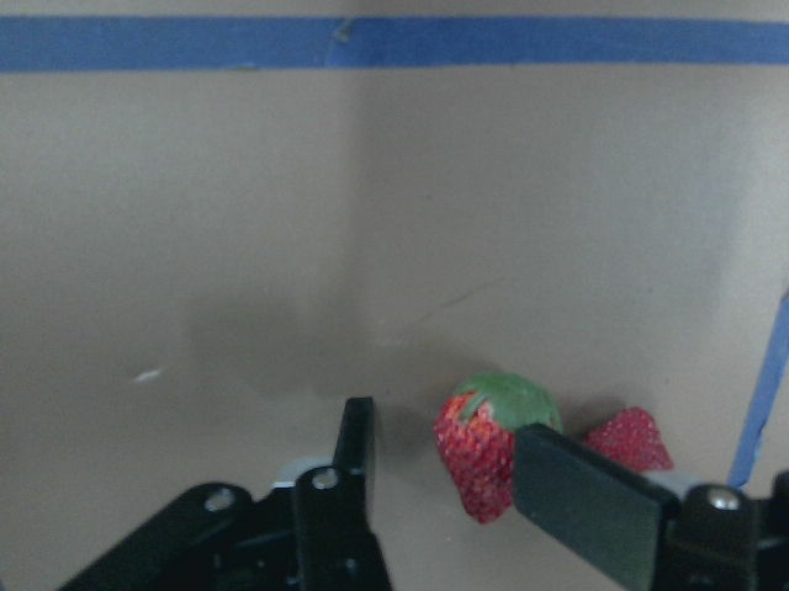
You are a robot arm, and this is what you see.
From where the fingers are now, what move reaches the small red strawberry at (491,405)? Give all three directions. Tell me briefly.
The move is 0.011 m right, 0.013 m up and 0.011 m back.
